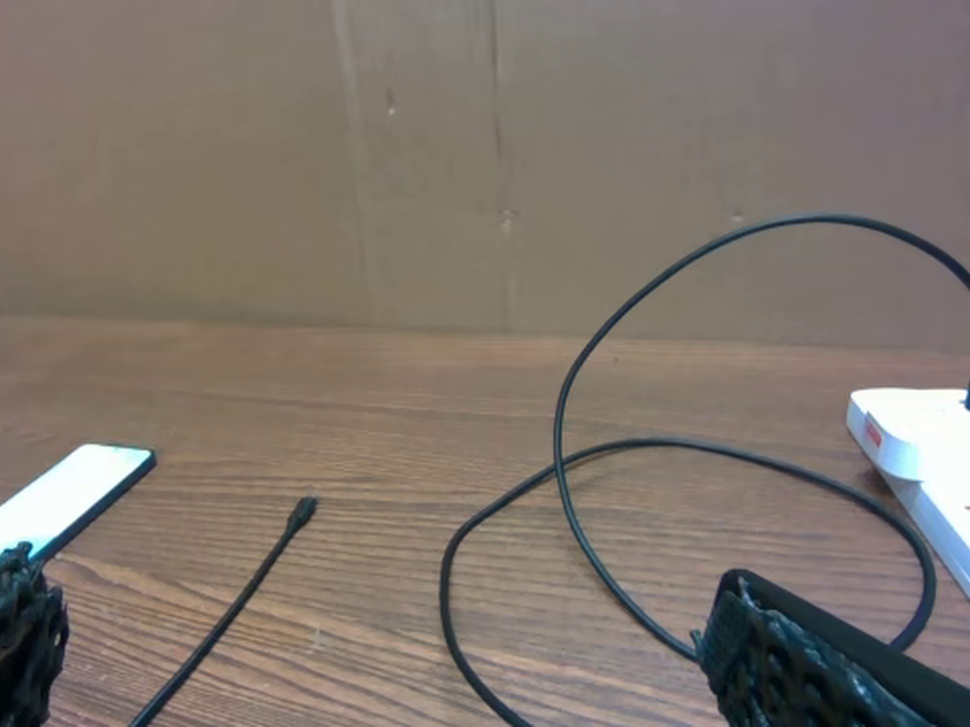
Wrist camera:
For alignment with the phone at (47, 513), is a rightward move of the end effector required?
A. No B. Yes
A
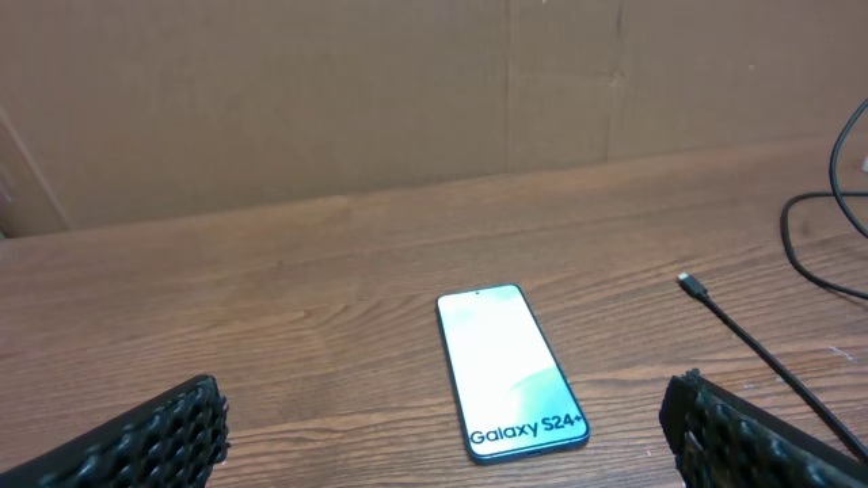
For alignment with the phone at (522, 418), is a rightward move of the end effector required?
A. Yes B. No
A
